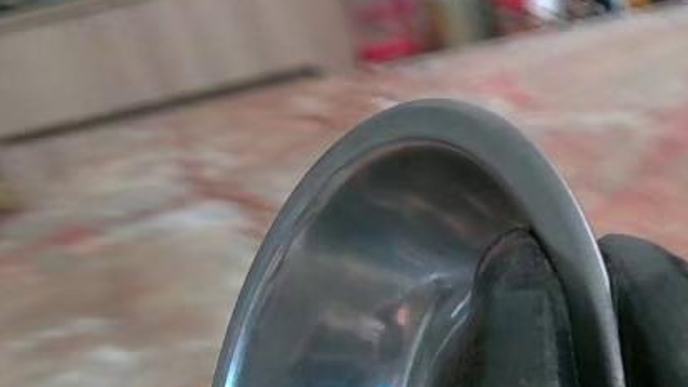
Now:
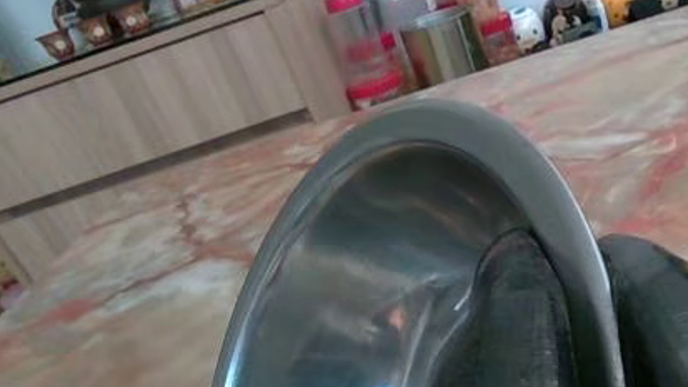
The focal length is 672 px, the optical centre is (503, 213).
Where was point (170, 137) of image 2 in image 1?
[180, 78]
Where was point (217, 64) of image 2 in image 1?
[231, 11]
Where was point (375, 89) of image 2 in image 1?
[388, 49]
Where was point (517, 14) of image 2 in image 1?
out of view
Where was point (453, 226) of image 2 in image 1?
moved
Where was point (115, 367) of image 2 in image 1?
[112, 290]
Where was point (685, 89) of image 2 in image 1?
out of view
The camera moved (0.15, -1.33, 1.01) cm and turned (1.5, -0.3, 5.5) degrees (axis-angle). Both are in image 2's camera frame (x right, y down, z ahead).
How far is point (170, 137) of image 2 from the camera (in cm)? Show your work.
Match in image 1: (180, 78)
Lens distortion: small
Corrected for the turn = (180, 78) rotated by (-1.5, 0.3, -5.5) degrees = (175, 128)
Parallax in y = 128 - 137 = -9 px, too small to triangulate
Depth: about 99.6 cm
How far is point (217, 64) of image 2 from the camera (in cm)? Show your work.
Match in image 1: (231, 11)
Lens distortion: small
Corrected for the turn = (231, 11) rotated by (-1.5, 0.3, -5.5) degrees = (220, 57)
Parallax in y = 57 - 64 = -7 px, too small to triangulate
Depth: about 95.8 cm
